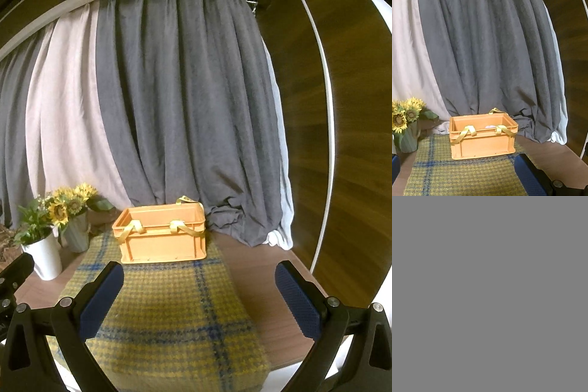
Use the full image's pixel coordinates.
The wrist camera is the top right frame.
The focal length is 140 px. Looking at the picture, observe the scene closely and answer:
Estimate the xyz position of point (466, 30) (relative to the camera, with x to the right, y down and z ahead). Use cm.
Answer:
(-10.7, -35.8, 66.2)

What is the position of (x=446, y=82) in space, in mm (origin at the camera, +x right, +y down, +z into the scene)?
(-222, -87, 695)

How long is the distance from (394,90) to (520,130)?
0.748m

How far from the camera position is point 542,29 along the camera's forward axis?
1.995 feet

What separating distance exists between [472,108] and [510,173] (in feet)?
1.383

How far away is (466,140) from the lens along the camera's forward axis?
0.535 meters

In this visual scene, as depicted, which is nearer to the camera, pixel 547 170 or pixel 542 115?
pixel 547 170

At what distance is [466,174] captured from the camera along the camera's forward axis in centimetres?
45.0

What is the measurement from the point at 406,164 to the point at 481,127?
413 millimetres

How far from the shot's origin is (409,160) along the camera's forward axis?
19.64 inches

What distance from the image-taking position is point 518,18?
65.9 centimetres

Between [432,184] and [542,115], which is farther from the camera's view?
[542,115]

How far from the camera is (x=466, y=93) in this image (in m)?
0.737

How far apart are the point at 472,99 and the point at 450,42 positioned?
0.328m

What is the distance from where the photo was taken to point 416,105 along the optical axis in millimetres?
591

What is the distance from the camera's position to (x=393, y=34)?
1.895 feet

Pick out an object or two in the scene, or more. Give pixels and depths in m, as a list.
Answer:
- plaid mat (465, 189): 0.375 m

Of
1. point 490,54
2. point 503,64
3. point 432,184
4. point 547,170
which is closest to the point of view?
point 432,184
